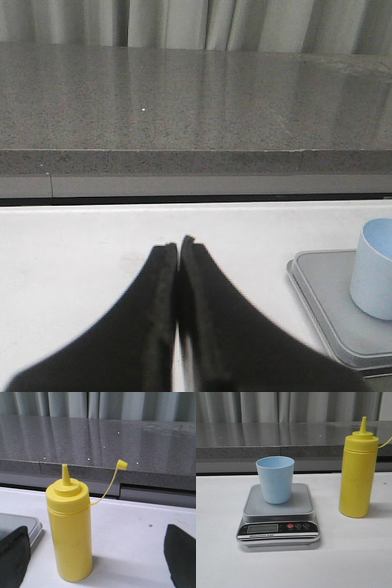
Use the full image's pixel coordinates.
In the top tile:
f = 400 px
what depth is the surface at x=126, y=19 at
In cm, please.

107.8

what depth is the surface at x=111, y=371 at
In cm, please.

6.2

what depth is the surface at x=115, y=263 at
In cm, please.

50.8

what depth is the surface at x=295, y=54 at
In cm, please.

115.2

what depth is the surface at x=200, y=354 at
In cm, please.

7.4

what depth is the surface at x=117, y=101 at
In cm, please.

73.0

